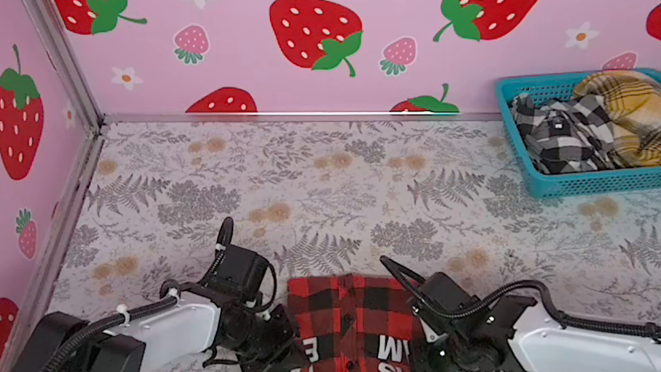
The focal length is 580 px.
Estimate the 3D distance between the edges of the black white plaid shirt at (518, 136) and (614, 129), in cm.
20.1
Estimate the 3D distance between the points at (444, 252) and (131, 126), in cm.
69.1
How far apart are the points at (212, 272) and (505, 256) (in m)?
0.522
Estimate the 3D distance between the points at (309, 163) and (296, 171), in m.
0.034
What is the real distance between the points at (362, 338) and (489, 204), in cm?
38.0
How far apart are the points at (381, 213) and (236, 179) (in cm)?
28.9
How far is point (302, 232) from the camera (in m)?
1.059
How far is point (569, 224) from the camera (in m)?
1.067
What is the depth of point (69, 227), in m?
1.095
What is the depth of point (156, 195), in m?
1.112
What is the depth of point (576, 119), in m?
1.113
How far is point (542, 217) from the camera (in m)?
1.078
